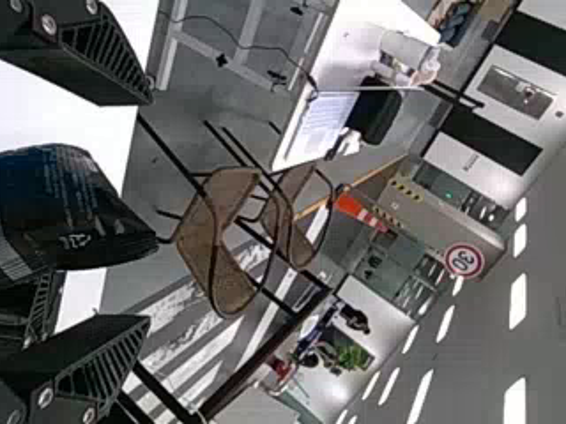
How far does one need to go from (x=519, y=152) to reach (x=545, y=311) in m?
5.85

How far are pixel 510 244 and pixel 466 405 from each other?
4.01 metres

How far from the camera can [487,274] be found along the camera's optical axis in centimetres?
704.6

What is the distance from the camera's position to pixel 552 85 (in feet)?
26.23

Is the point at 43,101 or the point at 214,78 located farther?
the point at 214,78

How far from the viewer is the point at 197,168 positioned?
2.12 metres

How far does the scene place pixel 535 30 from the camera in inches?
311.08

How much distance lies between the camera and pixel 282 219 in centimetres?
196.8

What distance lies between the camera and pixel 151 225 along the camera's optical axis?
6.857 feet

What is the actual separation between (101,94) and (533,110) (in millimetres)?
10113

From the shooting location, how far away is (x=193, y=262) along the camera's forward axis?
1605mm

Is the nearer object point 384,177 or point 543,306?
point 543,306

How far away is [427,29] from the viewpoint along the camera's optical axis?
162.7 cm

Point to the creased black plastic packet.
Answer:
(48,207)

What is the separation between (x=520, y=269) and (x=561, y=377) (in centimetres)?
289.2

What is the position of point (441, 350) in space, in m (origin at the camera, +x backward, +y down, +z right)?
(-6.389, 2.348, 2.671)

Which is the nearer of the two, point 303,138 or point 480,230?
point 303,138

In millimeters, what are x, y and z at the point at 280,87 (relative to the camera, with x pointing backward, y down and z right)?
(-1219, -399, -8)
